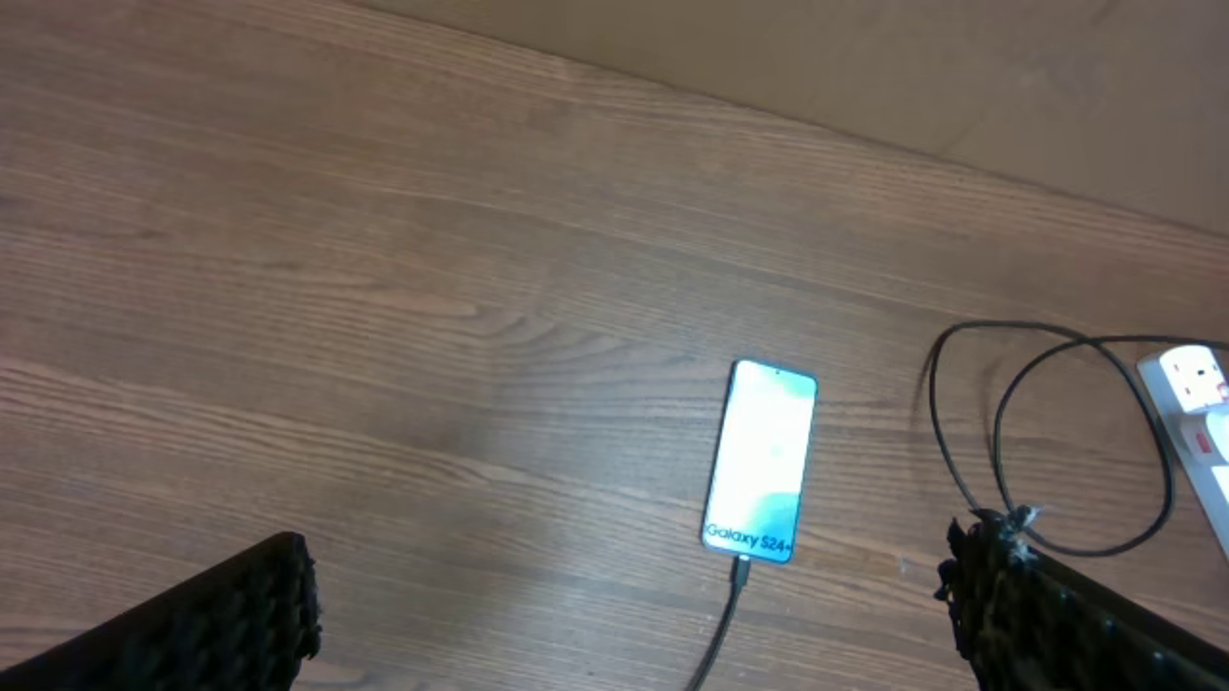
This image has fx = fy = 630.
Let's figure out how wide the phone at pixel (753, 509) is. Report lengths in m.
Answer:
0.075
